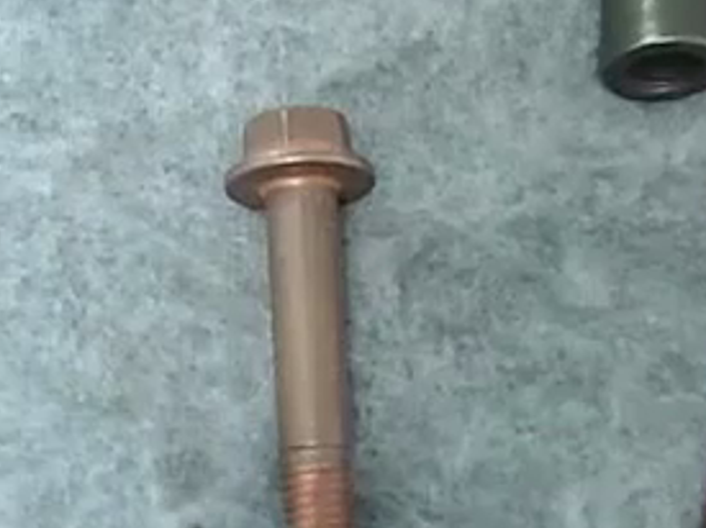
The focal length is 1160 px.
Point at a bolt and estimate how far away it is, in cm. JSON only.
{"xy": [306, 326], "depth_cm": 15.3}
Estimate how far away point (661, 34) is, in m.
0.164
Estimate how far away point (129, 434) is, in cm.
15.4
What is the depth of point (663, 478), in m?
0.164
